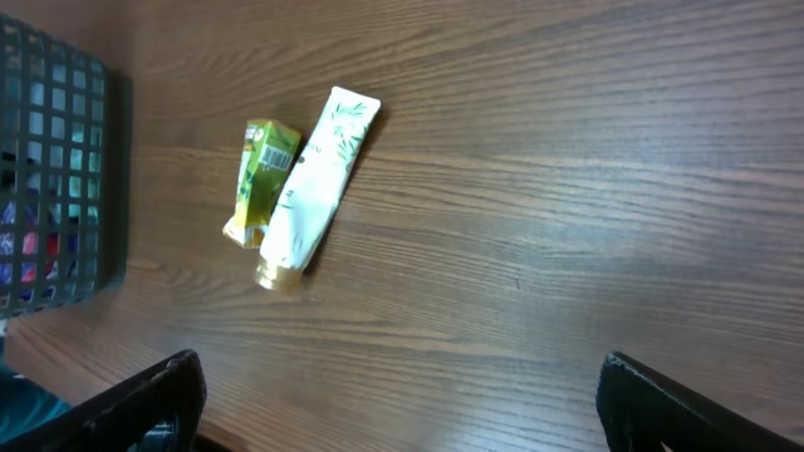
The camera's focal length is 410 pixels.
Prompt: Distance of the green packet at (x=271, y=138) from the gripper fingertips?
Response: 36.6 cm

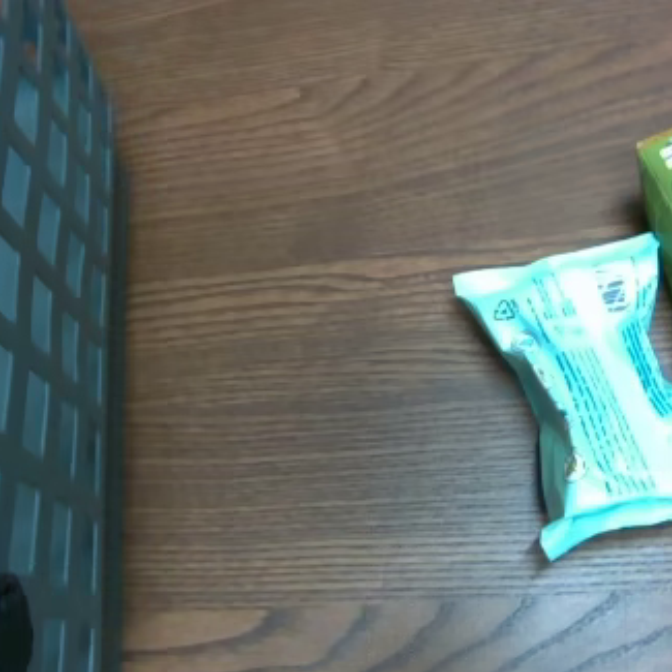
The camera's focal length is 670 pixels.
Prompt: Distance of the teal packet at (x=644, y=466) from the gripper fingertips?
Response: 17.3 cm

